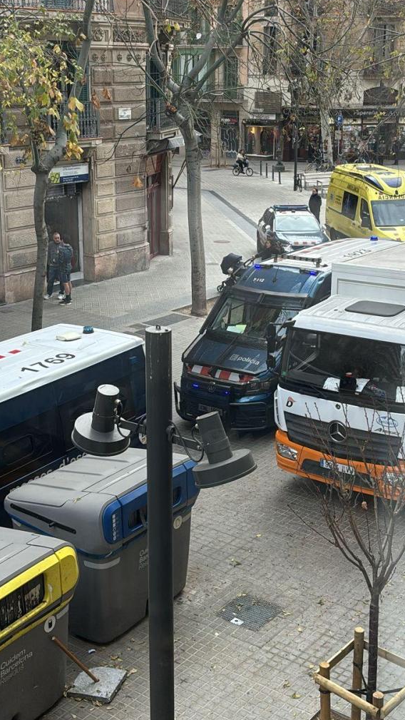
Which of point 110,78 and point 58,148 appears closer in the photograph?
point 58,148

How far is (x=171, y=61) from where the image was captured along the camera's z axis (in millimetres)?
25140

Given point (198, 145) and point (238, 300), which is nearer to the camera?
point (238, 300)

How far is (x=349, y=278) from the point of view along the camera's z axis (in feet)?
37.6

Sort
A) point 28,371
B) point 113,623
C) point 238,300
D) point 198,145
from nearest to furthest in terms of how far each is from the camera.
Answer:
point 113,623 < point 28,371 < point 238,300 < point 198,145

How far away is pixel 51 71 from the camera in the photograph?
43.9 ft

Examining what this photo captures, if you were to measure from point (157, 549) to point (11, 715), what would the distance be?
2825 millimetres

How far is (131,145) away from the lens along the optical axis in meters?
23.0

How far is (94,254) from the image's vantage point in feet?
74.2

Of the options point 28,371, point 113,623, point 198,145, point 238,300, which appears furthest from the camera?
point 198,145

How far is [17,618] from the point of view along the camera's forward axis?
6.64 m

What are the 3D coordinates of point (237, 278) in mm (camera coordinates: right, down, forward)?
(538, -1243, 14369)

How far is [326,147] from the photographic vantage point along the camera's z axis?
42091 mm

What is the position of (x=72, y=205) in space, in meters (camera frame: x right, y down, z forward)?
(-3.08, -3.65, 22.18)

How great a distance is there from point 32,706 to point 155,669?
2.50m

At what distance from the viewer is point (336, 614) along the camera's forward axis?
341 inches

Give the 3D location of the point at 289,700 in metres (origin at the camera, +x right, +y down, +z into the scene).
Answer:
(0.67, 2.60, 7.49)

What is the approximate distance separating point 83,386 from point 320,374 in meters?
2.57

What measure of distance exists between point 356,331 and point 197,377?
3329 millimetres

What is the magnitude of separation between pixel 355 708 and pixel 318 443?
433 centimetres

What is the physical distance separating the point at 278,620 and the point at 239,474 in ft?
12.7

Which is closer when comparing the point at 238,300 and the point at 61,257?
the point at 238,300

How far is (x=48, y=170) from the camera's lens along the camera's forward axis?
15.0 metres
